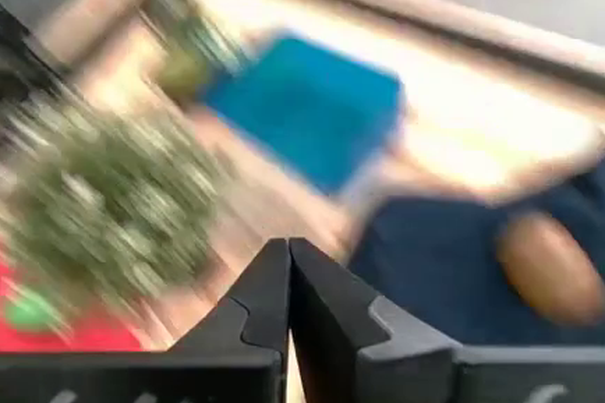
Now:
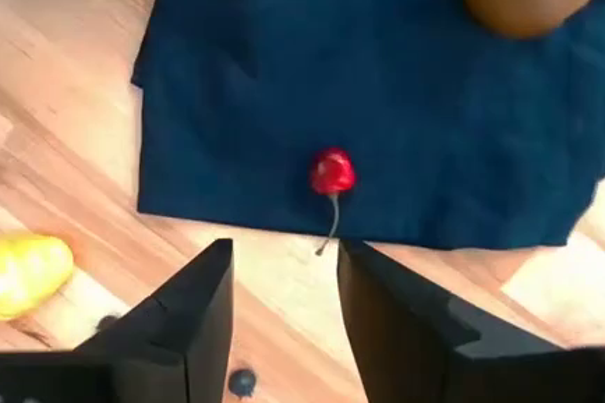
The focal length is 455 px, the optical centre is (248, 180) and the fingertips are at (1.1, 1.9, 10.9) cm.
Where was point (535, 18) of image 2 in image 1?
[556, 303]
